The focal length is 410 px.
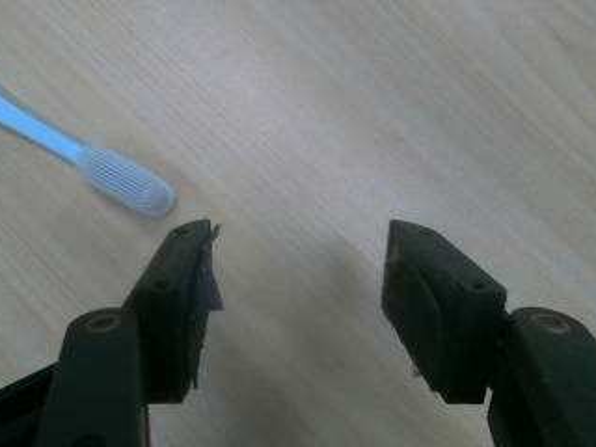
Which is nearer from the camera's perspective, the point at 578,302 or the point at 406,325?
the point at 406,325

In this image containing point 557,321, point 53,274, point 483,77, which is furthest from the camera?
point 483,77

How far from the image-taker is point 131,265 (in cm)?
12.5

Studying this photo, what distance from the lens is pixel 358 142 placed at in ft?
0.447

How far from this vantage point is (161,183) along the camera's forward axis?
12.7 centimetres

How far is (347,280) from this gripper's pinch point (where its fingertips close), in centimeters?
2.8

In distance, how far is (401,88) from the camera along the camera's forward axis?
0.456 ft

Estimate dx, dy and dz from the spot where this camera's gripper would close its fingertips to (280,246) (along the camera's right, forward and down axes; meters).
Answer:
(-0.005, 0.019, -0.001)

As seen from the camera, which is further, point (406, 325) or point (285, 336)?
point (285, 336)

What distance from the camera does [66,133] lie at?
125 millimetres

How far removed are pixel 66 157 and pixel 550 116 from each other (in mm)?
161

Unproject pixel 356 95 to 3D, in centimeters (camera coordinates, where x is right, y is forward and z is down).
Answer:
(1.9, 13.7, -4.3)

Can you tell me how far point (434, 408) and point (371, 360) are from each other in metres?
0.026

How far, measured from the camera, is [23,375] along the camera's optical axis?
0.120 meters

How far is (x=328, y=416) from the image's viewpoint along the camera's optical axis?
0.130 m

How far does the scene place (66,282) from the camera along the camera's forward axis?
123 mm

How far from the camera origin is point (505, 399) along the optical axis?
69 millimetres

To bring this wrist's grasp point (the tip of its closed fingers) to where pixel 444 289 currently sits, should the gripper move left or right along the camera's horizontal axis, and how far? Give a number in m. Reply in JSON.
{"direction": "right", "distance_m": 0.028}

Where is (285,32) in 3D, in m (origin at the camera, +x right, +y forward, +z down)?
(-0.004, 0.136, -0.064)

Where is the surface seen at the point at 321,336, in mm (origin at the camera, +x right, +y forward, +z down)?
(7, 131, 36)

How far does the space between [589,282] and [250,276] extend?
0.112m

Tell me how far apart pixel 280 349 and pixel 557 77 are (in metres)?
0.131

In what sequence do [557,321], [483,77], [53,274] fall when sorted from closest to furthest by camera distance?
[557,321] → [53,274] → [483,77]

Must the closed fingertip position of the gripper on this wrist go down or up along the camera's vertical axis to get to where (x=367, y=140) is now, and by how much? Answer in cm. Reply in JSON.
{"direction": "up", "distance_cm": 3.6}

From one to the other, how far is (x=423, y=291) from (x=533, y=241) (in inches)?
3.10

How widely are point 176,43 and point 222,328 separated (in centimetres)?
9.5

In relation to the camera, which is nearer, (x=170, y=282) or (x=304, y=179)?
(x=170, y=282)
